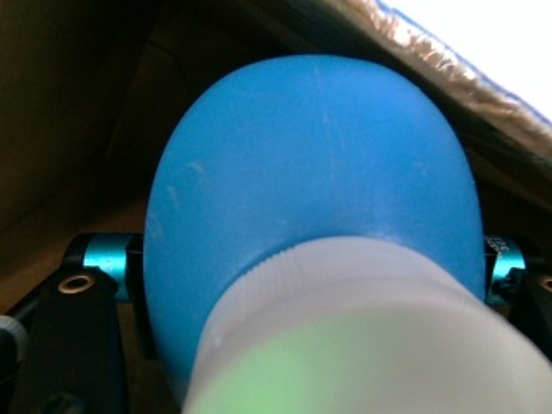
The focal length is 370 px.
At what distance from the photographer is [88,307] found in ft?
0.25

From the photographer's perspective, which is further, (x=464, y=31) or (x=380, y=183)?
(x=464, y=31)

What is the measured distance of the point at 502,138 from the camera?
2.65 inches

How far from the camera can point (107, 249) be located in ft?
0.32

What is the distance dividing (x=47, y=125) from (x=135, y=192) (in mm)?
82

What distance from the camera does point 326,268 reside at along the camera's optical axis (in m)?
0.06

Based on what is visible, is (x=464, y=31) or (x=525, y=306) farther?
(x=464, y=31)

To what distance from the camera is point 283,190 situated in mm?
71

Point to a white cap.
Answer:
(361, 344)

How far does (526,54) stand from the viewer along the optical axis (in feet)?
0.70

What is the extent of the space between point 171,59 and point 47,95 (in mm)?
105

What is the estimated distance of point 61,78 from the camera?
0.10m

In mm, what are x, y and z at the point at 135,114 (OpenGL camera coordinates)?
(-77, 51, -201)

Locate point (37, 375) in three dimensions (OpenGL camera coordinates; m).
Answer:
(-0.040, -0.028, -0.060)

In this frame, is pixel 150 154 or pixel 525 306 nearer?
pixel 525 306

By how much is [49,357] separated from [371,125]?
2.87 inches

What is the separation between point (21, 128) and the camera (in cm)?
9.4

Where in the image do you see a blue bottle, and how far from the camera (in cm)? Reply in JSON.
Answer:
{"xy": [309, 173], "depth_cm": 7.1}
